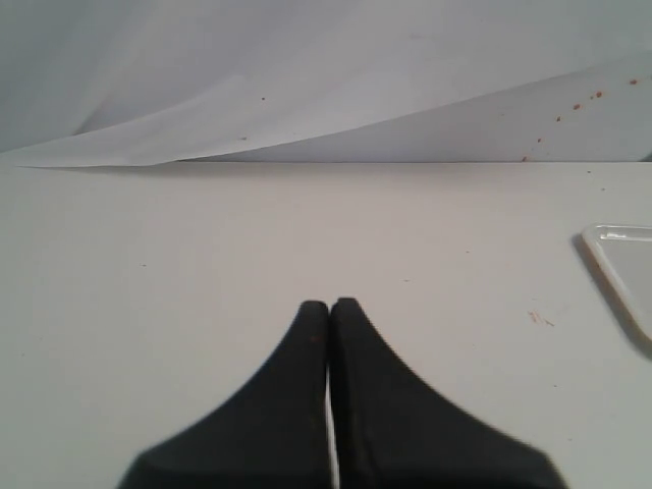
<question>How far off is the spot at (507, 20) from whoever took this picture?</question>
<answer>502 mm</answer>
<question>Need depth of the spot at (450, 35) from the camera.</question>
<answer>507 mm</answer>
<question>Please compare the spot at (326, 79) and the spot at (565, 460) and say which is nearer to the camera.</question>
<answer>the spot at (565, 460)</answer>
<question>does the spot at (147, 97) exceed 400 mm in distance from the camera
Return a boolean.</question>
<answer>true</answer>
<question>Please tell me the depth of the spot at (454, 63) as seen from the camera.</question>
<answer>522 mm</answer>
